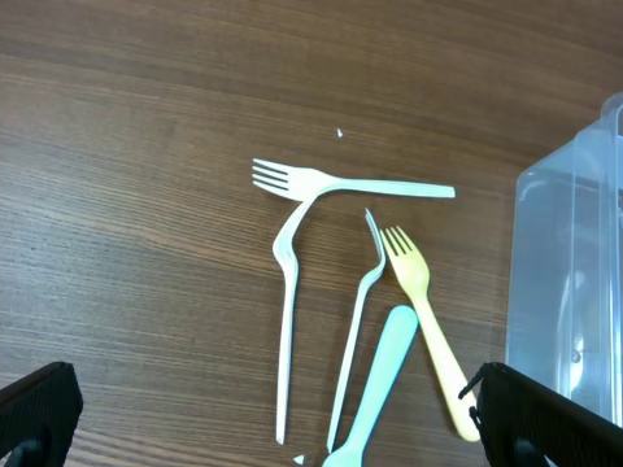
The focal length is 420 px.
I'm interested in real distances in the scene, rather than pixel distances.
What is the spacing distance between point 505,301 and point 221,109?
0.878 feet

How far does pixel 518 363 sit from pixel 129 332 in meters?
0.282

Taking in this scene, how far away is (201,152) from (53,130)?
11.0 centimetres

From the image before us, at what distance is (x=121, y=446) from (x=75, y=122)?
0.755ft

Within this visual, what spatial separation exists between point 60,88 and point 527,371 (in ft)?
1.353

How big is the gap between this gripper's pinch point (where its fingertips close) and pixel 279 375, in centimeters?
20.0

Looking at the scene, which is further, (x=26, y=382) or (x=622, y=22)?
(x=622, y=22)

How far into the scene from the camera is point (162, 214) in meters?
0.298

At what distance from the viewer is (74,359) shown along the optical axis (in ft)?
0.856

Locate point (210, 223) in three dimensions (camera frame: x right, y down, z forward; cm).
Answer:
(-7.4, -0.7, 30.4)

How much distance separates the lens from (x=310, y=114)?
345mm

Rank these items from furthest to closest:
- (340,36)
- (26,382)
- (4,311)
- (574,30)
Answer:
(574,30), (340,36), (4,311), (26,382)

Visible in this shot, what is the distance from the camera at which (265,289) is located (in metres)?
0.299

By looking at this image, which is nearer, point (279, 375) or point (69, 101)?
point (279, 375)

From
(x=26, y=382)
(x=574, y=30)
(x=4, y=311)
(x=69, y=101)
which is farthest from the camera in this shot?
(x=574, y=30)

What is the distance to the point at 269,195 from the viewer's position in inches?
12.55

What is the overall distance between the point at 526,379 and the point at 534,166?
32.3 cm

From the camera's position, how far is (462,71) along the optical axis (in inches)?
15.29

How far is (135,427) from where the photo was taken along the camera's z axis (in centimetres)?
25.8

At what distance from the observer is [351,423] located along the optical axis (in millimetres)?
287

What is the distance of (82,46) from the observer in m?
0.321

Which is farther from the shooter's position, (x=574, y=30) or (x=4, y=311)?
(x=574, y=30)

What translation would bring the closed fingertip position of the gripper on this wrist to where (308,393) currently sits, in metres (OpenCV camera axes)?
(0.005, 0.075, 0.191)

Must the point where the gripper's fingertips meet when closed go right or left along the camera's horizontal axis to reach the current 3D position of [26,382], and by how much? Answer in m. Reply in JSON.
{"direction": "left", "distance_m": 0.047}

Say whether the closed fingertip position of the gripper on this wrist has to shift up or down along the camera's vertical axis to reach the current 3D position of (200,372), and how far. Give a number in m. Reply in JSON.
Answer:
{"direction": "down", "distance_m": 0.059}

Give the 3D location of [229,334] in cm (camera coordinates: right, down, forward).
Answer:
(-5.7, 6.9, 28.5)

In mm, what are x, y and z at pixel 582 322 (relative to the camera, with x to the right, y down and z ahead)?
(199, 66, 323)
